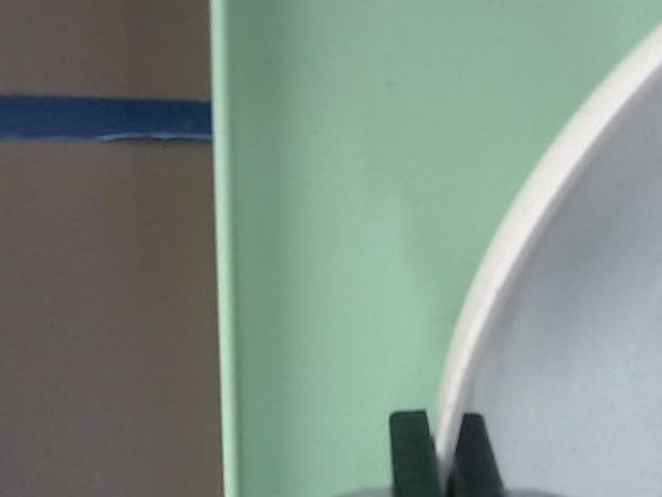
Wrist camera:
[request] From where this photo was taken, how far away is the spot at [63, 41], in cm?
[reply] 18.3 cm.
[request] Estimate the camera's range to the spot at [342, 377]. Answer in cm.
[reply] 22.4 cm.
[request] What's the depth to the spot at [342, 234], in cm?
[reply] 21.3 cm.
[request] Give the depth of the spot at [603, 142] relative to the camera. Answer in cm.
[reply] 13.4 cm.
